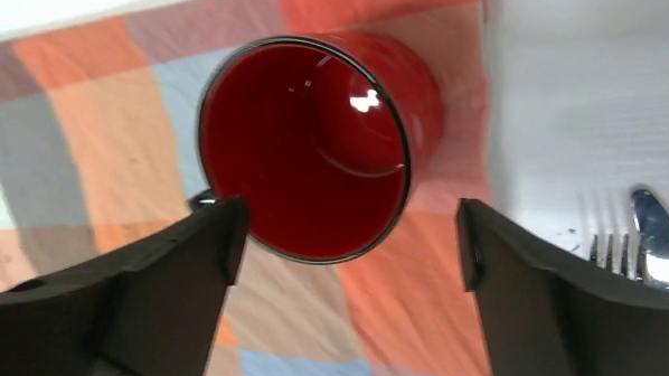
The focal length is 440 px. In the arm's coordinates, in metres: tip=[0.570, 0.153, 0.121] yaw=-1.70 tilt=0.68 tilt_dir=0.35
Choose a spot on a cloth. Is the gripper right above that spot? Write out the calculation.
Cloth: at (371, 338)
Where the gripper would land: (420, 142)
Offset right in the picture ≈ -0.027 m
Offset up in the picture ≈ -0.129 m
Picture right, in the arm's axes = (cos(yaw), sin(yaw)) = (cos(-1.70), sin(-1.70)) = (-0.129, -0.992)
Picture up, in the arm's axes = (-sin(yaw), cos(yaw)) = (0.992, -0.129)
Move = offset right · picture right + offset up · picture up = -0.027 · (-0.129, -0.992) + (-0.129) · (0.992, -0.129) = (-0.124, 0.043) m
New position = tip + move = (0.570, 0.153) + (-0.124, 0.043) = (0.446, 0.196) m
Length of the move = √((-0.124)² + 0.043²) = 0.131 m
Lined up (within 0.02 m)? 0.131 ≥ 0.02, so no
